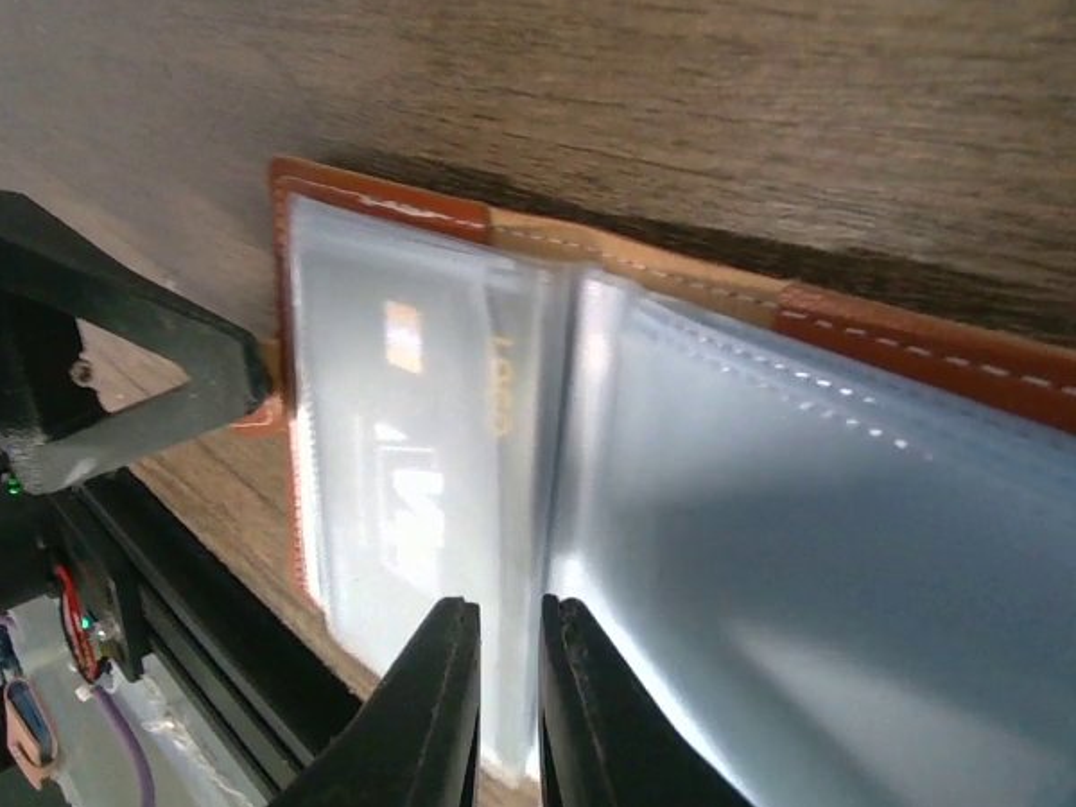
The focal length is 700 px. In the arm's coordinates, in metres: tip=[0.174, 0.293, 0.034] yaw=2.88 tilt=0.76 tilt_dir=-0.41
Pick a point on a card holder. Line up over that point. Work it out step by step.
Card holder: pixel (818, 544)
Going straight down, the gripper lands at: (567, 599)
Gap right in the picture ≈ 0.034 m
Gap up in the picture ≈ 0.025 m
Picture right, in the arm's axes = (cos(yaw), sin(yaw)) = (cos(2.88), sin(2.88)) = (-0.966, 0.259)
Picture up, in the arm's axes = (-sin(yaw), cos(yaw)) = (-0.259, -0.966)
Move = gap right × picture right + gap up × picture up = 0.034 × (-0.966, 0.259) + 0.025 × (-0.259, -0.966) = (-0.039, -0.015) m
New position = tip + move = (0.174, 0.293) + (-0.039, -0.015) = (0.135, 0.278) m
Length of the move = √((-0.039)² + (-0.015)²) = 0.042 m
Lined up before moving (within 0.02 m)? 0.042 ≥ 0.02, so no
